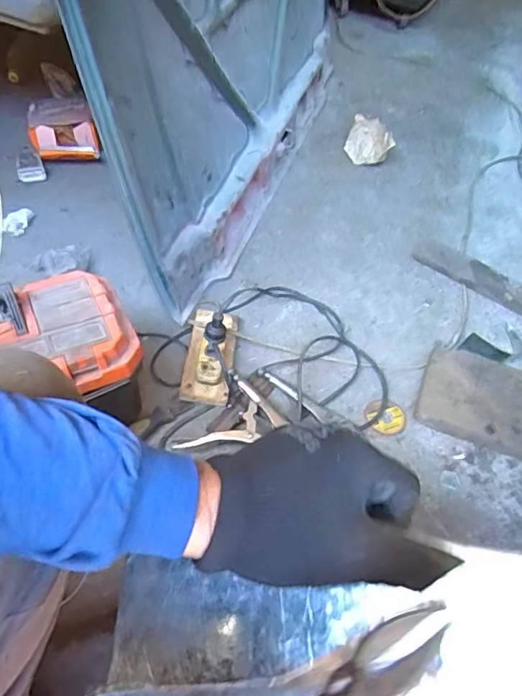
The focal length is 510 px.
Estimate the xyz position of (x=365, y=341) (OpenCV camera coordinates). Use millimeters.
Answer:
(204, -13, 992)

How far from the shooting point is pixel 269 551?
0.277 metres

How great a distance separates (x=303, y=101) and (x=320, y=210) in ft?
1.318

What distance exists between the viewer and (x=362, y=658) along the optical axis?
0.214 metres

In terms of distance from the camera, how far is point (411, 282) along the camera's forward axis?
1.095 meters

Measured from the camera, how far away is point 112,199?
46.66 inches

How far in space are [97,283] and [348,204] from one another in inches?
29.01

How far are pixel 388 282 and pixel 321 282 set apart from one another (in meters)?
0.145

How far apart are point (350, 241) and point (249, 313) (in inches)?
12.95

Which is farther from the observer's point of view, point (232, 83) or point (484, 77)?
point (484, 77)

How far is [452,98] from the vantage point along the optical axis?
5.608 feet

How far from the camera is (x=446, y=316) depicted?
41.07 inches

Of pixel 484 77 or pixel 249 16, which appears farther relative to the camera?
pixel 484 77

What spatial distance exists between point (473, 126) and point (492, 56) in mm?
613

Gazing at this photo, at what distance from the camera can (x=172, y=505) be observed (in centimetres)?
26.7

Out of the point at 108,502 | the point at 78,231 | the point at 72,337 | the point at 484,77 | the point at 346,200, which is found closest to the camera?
the point at 108,502

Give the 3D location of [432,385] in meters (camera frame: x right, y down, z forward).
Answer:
(0.297, 0.065, 0.881)

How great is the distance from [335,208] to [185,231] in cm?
46.5

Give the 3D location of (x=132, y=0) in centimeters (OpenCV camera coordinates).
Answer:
(-17.3, -46.9, 68.8)

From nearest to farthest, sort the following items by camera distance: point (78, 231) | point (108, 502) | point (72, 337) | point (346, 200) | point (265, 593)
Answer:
point (108, 502) < point (265, 593) < point (72, 337) < point (78, 231) < point (346, 200)

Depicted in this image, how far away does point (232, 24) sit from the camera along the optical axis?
1.033 meters

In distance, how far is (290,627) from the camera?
0.307m

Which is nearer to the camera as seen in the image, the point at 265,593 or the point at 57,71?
the point at 265,593
